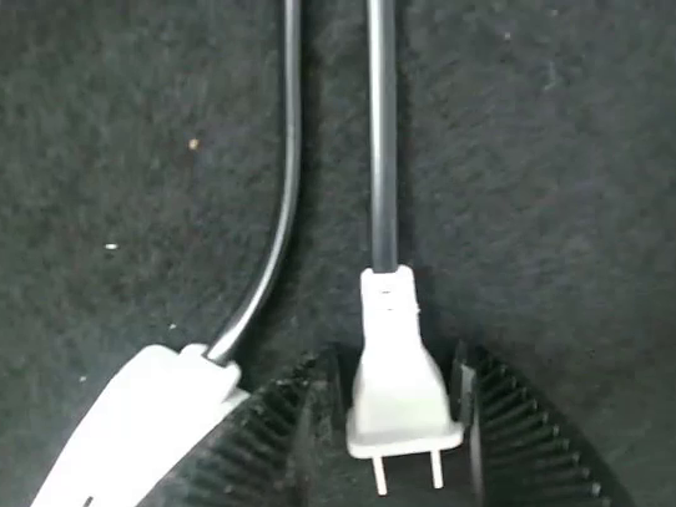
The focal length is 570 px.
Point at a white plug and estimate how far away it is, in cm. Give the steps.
Position in the image: (399, 416)
Endpoints: (386, 273), (407, 454)
Size in the image = sqrt((407 - 386)^2 + (454 - 273)^2) = 182 px
True size ≈ 3.7 cm
Distance from the camera = focal length * true size / size in the image = 570 * 3.7 / 182 = 11.6 cm
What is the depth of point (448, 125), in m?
0.100
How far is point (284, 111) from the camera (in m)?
0.096
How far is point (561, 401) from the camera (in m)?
0.124
